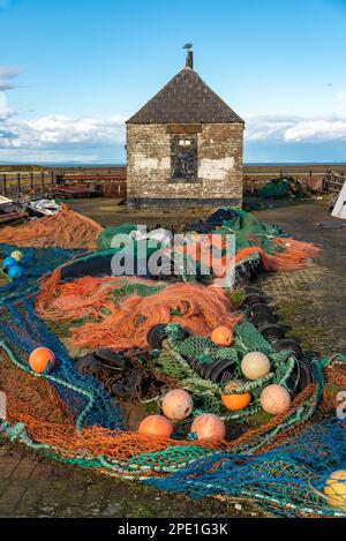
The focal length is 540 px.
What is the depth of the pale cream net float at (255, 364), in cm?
535.2
